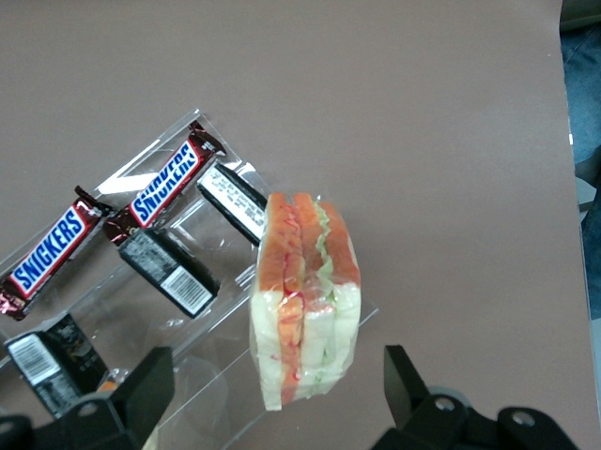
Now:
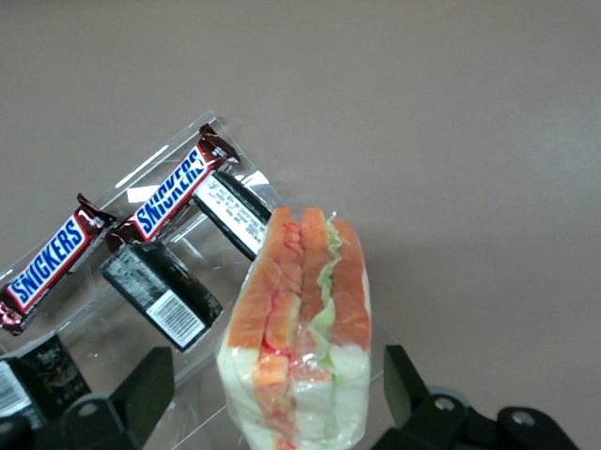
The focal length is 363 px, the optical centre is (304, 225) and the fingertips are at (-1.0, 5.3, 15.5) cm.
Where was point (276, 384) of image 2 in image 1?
[295, 317]
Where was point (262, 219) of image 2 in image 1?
[258, 204]
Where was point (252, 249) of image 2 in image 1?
[250, 229]
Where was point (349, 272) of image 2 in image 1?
[338, 239]
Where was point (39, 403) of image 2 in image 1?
[67, 369]
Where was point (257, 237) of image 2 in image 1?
[255, 219]
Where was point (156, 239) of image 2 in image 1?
[153, 226]
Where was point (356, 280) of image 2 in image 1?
[344, 245]
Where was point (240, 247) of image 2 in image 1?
[240, 228]
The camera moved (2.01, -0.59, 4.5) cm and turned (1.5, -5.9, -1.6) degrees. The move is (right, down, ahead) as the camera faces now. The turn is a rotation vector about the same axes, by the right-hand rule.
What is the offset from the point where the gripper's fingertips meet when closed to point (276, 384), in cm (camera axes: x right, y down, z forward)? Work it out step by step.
In image 1: (295, 317)
Lens distortion: small
Corrected for the turn = (295, 317) rotated by (-1.5, 5.9, 1.6) degrees = (330, 328)
Shift in y = 328 - 384 = -56 px
Pixels from centre = 328 - 225 = 103 px
Depth = (focal length · move down - pixels from centre · move ahead) / shift = (363 · (-0.59) - 103 · 4.5) / (-56) = (-214.17 - 463.5) / (-56) = -677.67 / (-56) = 12.1 cm
Right of the camera = (x - centre x) · depth / focal length = (276 - 304) · 12.1 / 363 = -0.9 cm
Down from the camera = (y - centre y) · depth / focal length = (384 - 225) · 12.1 / 363 = 5.3 cm
Offset = (right, down, depth) - fingertips = (-0.9, 5.3, 12.1) - (-1.0, 5.3, 15.5) = (0.1, 0.0, -3.4) cm
Is that point where the fingertips would close? maybe
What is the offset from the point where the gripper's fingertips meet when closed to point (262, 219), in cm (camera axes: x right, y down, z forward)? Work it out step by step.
In image 1: (258, 204)
Lens distortion: small
Corrected for the turn = (258, 204) rotated by (-1.5, 5.9, 1.6) degrees = (296, 213)
Shift in x = 296 - 262 = 34 px
Pixels from centre = 296 - 304 = -8 px
Depth = (focal length · move right - pixels from centre · move ahead) / shift = (363 · 2.01 - (-8) · 4.5) / 34 = (729.63 - (-36)) / 34 = 765.63 / 34 = 22.5 cm
Right of the camera = (x - centre x) · depth / focal length = (262 - 304) · 22.5 / 363 = -2.6 cm
Down from the camera = (y - centre y) · depth / focal length = (219 - 225) · 22.5 / 363 = -0.4 cm
Offset = (right, down, depth) - fingertips = (-2.6, -0.4, 22.5) - (-1.0, 5.3, 15.5) = (-1.6, -5.7, 7.0) cm
Is that point where the fingertips would close? no
